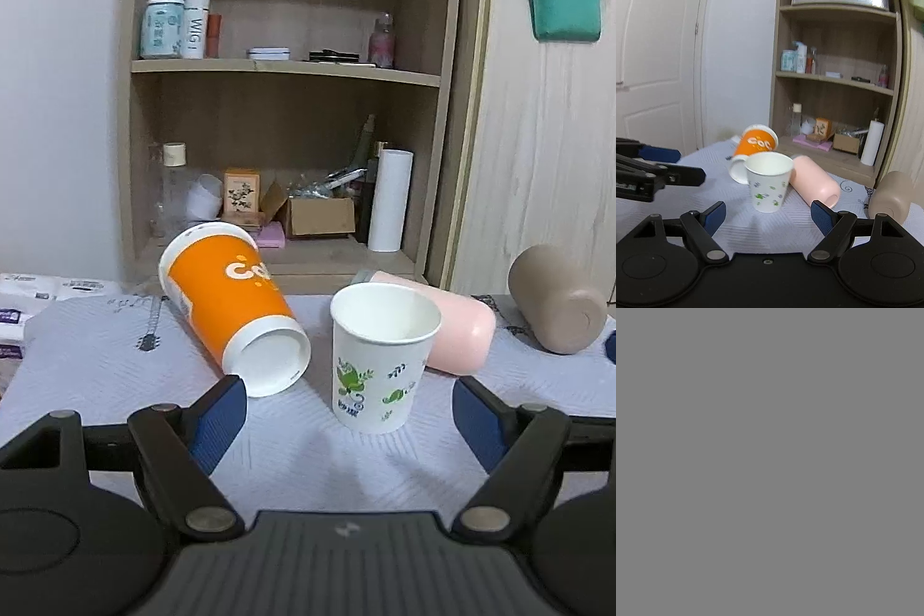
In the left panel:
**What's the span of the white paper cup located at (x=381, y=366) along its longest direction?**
3.9in

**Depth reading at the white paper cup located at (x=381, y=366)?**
10.2in

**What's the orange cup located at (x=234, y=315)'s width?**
2.7in

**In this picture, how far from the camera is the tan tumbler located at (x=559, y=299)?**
14.9in

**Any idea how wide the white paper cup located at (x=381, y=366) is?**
2.2in

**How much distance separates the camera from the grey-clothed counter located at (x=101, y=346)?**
13.3in

